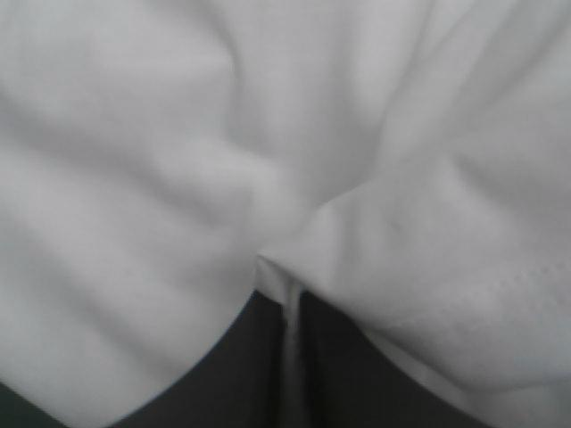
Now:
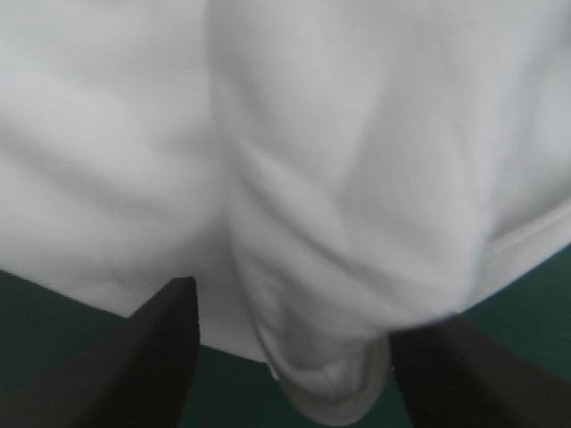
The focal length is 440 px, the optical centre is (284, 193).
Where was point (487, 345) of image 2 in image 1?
on the gripper
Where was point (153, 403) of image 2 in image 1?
on the gripper
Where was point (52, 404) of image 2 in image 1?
on the gripper
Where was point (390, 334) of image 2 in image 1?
on the gripper
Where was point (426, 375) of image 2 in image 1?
on the gripper
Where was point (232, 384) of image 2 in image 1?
out of view
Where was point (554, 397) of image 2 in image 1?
on the gripper
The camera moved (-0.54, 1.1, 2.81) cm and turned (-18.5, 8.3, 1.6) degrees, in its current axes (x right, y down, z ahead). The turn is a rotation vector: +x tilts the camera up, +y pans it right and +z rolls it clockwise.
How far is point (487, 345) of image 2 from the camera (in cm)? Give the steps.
Match in image 1: it moves with the camera, so can't triangulate
Depth by eye ≈ 8.4 cm
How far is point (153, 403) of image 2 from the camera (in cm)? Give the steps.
Match in image 1: it moves with the camera, so can't triangulate
Depth by eye ≈ 8.8 cm
